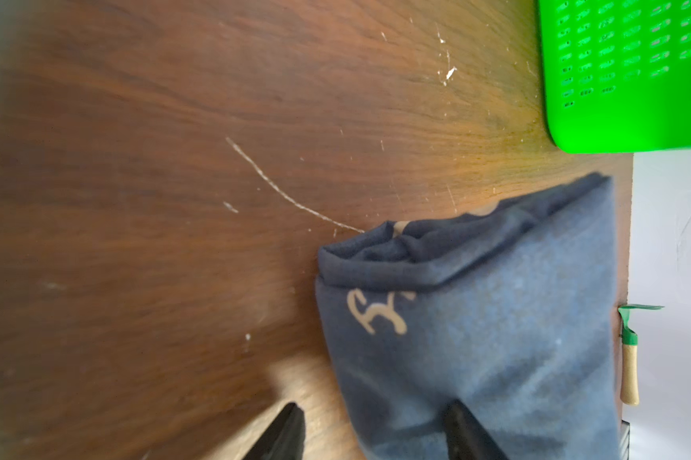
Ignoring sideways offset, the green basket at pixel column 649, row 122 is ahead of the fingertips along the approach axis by 0.14 metres.
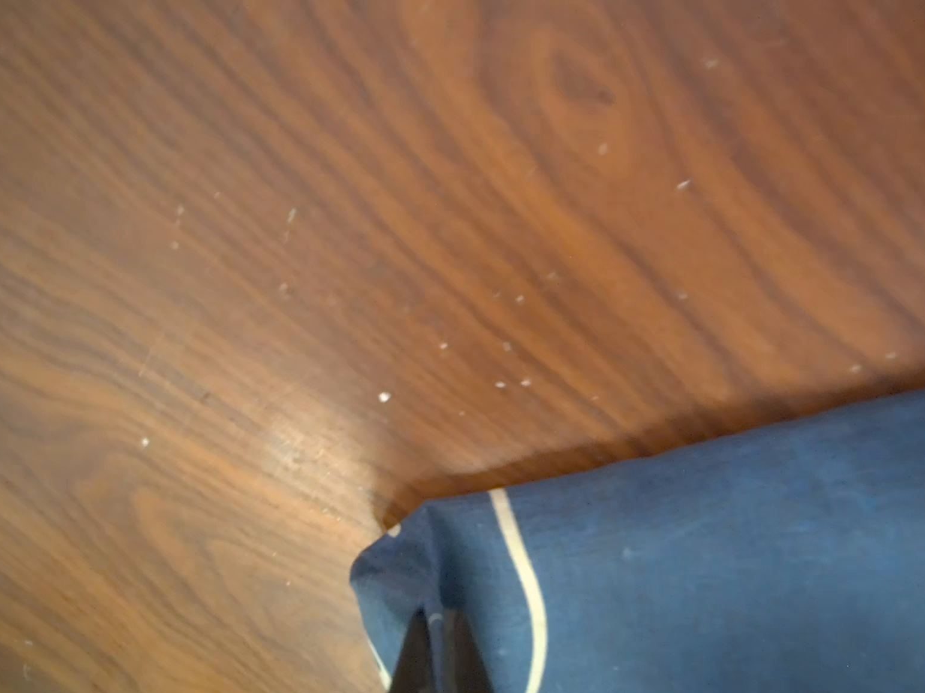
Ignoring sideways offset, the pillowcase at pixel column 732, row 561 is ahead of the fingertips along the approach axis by 0.03 metres.
